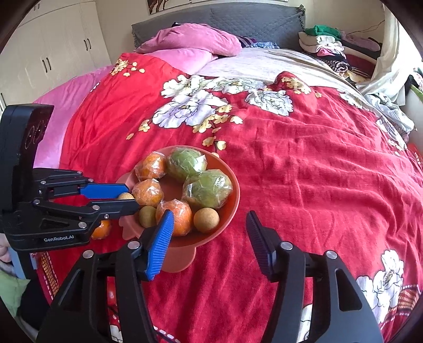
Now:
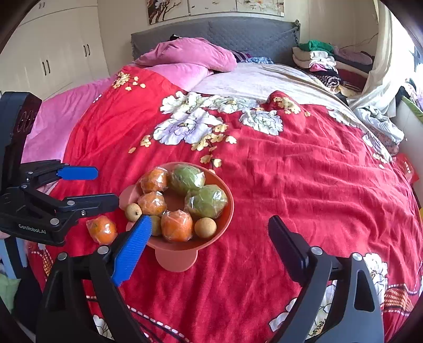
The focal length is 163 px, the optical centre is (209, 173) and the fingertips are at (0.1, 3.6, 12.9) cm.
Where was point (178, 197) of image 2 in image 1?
[177, 185]
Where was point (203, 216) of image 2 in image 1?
[204, 206]
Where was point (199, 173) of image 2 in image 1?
[199, 156]
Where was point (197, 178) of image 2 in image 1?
[198, 162]
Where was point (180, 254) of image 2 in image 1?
[177, 251]
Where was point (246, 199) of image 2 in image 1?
[254, 186]
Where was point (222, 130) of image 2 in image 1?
[227, 111]
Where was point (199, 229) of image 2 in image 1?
[199, 222]
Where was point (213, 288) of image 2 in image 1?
[213, 292]
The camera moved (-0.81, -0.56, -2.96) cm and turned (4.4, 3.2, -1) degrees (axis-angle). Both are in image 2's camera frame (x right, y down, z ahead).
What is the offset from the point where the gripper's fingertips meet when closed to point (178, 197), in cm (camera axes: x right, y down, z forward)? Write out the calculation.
In image 1: (177, 185)
Lens distortion: small
Without the rotation = (177, 185) rotated by (-4.4, -3.2, 1) degrees = (167, 197)
Shift in x = 167 − 178 = -11 px
Pixels from centre = 167 − 209 = -42 px
Depth = (focal length × move right − pixels from centre × move ahead) ÷ shift = (163 × (-0.81) − (-42) × (-2.96)) ÷ (-11) = (-132.03 − 124.32) ÷ (-11) = -256.35 ÷ (-11) = 23.3 cm
Right of the camera = (x − centre x) × depth ÷ focal length = (178 − 209) × 23.3 ÷ 163 = -4.4 cm
Down from the camera = (y − centre y) × depth ÷ focal length = (197 − 173) × 23.3 ÷ 163 = 3.4 cm
Offset = (right, down, depth) − fingertips = (-4.4, 3.4, 23.3) − (0.1, 3.6, 12.9) = (-4.5, -0.2, 10.4) cm
Between the fingers? no
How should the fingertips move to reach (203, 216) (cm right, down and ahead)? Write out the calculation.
In image 1: (204, 206)
Lens distortion: small
Without the rotation = (204, 206) rotated by (-4.4, -3.2, 1) degrees = (194, 219)
Shift in x = 194 − 203 = -9 px, too small to triangulate
Depth by eye ≈ 18.8 cm
Right of the camera = (x − centre x) × depth ÷ focal length = (203 − 209) × 18.8 ÷ 163 = -0.7 cm
Down from the camera = (y − centre y) × depth ÷ focal length = (216 − 173) × 18.8 ÷ 163 = 5.0 cm
Offset = (right, down, depth) − fingertips = (-0.7, 5.0, 18.8) − (0.1, 3.6, 12.9) = (-0.8, 1.4, 5.9) cm
Between the fingers? no
